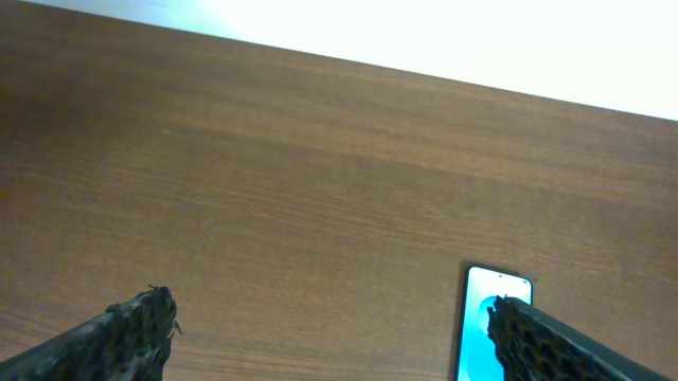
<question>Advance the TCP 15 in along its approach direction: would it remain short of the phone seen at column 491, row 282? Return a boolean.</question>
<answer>false</answer>
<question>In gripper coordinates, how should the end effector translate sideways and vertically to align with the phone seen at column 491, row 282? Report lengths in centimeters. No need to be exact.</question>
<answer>right: 17 cm / down: 19 cm</answer>
